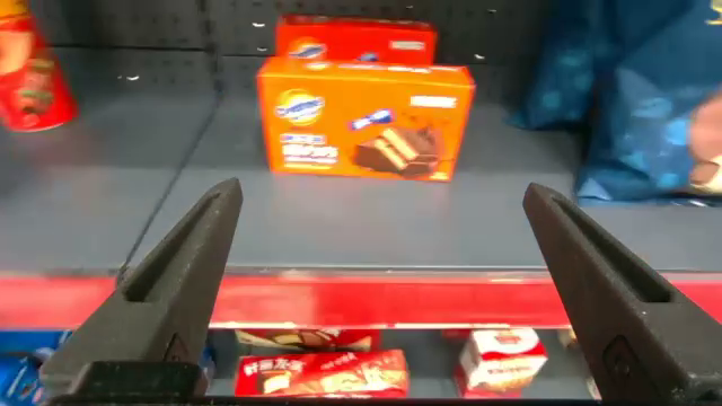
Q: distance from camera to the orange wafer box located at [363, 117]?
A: 32.1 centimetres.
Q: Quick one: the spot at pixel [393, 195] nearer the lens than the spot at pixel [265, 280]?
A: Nope.
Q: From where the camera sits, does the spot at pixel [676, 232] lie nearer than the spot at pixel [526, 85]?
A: Yep.
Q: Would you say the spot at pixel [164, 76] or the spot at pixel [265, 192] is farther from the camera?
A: The spot at pixel [164, 76].
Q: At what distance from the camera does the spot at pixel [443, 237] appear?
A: 30.6 centimetres.
